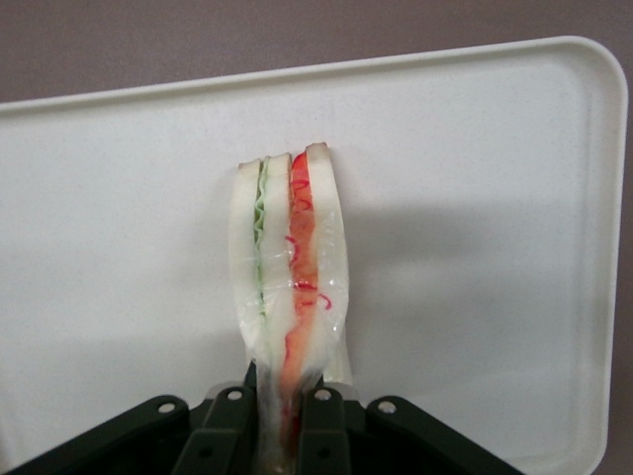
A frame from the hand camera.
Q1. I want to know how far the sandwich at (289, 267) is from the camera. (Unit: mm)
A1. 148 millimeters

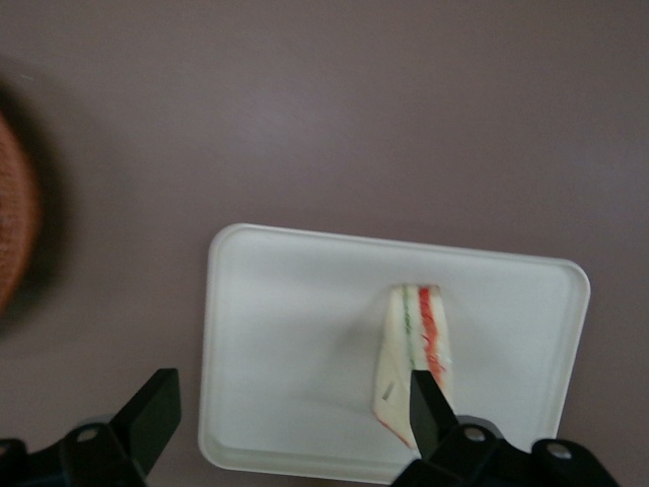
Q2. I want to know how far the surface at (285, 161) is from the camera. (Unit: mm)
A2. 376 millimeters

